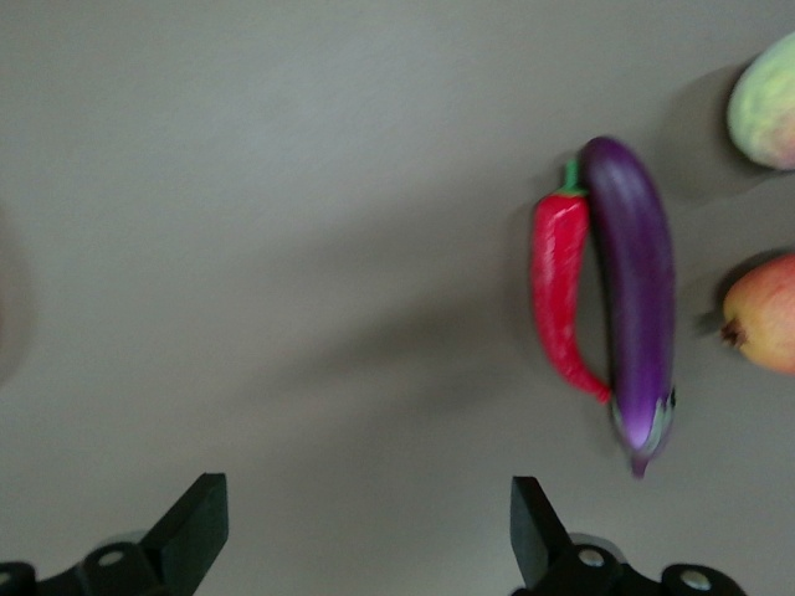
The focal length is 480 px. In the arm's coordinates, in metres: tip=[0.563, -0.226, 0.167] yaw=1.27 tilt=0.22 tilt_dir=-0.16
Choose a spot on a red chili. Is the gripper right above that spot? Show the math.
Red chili: at (562, 211)
Spot straight below the gripper: (377, 317)
Offset right in the picture ~ 0.113 m
Offset up in the picture ~ 0.073 m
Picture right, in the arm's axes = (cos(yaw), sin(yaw)) = (cos(1.27), sin(1.27)) = (0.296, 0.955)
Picture up, in the arm's axes = (-sin(yaw), cos(yaw)) = (-0.955, 0.296)
Move = offset right * picture right + offset up * picture up = 0.113 * (0.296, 0.955) + 0.073 * (-0.955, 0.296) = (-0.036, 0.130) m
New position = tip + move = (0.563, -0.226) + (-0.036, 0.130) = (0.527, -0.096) m
Length of the move = sqrt((-0.036)**2 + 0.130**2) = 0.135 m
Lined up (within 0.02 m)? 0.135 >= 0.02, so no
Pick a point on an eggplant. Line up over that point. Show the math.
Eggplant: at (630, 222)
Spot straight below the gripper: (377, 317)
Offset right in the picture ~ 0.153 m
Offset up in the picture ~ 0.066 m
Picture right, in the arm's axes = (cos(yaw), sin(yaw)) = (cos(1.27), sin(1.27)) = (0.296, 0.955)
Picture up, in the arm's axes = (-sin(yaw), cos(yaw)) = (-0.955, 0.296)
Move = offset right * picture right + offset up * picture up = 0.153 * (0.296, 0.955) + 0.066 * (-0.955, 0.296) = (-0.018, 0.166) m
New position = tip + move = (0.563, -0.226) + (-0.018, 0.166) = (0.545, -0.060) m
Length of the move = sqrt((-0.018)**2 + 0.166**2) = 0.167 m
Lined up already (within 0.02 m)? 0.167 >= 0.02, so no
